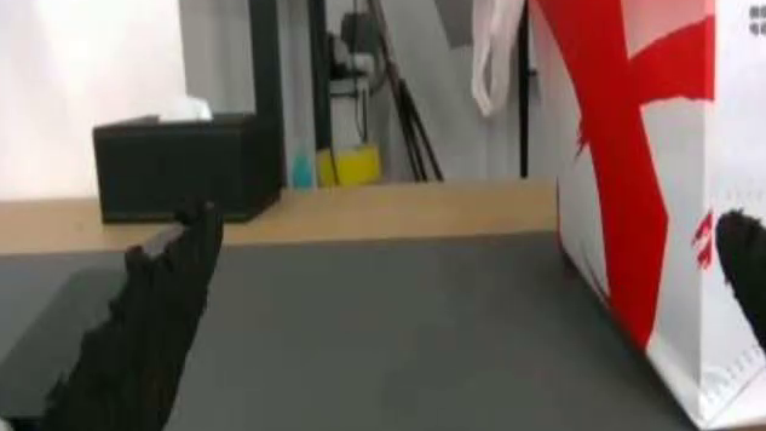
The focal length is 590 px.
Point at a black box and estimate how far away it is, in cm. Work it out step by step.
Position in the image: (161, 167)
Edges: (97, 169), (282, 167)
Size in the image = sqrt((282 - 97)^2 + (169 - 167)^2) = 185 px
Actual size: about 22.5 cm
Depth = focal length * actual size / size in the image = 590 * 22.5 / 185 = 71.8 cm
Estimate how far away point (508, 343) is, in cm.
40.8
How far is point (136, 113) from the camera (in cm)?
88.6
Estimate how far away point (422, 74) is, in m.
2.891
